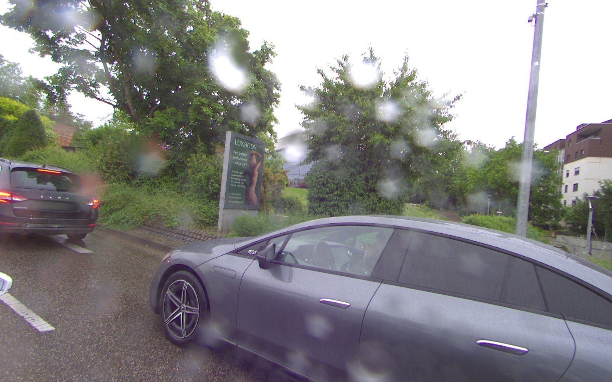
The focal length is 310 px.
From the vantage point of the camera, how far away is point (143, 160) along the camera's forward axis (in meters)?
11.0

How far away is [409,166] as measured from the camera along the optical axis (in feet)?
26.0

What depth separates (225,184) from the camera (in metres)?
8.15

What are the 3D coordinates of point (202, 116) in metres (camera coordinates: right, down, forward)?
(-3.35, -2.58, 10.07)

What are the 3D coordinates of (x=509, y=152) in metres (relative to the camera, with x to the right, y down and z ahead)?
(24.65, -5.56, 38.29)

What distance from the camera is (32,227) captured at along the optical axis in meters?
5.41

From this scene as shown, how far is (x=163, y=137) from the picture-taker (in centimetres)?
1056

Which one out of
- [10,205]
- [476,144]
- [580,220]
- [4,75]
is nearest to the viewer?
[10,205]

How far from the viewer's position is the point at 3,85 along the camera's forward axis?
131 feet

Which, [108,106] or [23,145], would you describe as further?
[23,145]

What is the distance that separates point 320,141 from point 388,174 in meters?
1.84

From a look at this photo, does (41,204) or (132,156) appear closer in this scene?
(41,204)

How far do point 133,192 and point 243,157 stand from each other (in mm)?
3960

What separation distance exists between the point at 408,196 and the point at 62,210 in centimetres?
749

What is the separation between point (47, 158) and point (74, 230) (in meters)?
16.3

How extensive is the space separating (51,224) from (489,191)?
147 ft

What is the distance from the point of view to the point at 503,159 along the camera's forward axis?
38.6 m

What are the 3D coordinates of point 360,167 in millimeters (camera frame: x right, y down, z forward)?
(1545, -883, 9104)

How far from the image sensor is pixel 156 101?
1173 cm

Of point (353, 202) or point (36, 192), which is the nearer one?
point (36, 192)

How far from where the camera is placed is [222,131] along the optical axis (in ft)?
35.4

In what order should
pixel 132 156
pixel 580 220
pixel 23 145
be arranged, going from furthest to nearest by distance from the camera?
pixel 580 220, pixel 23 145, pixel 132 156

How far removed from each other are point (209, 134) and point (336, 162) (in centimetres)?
718
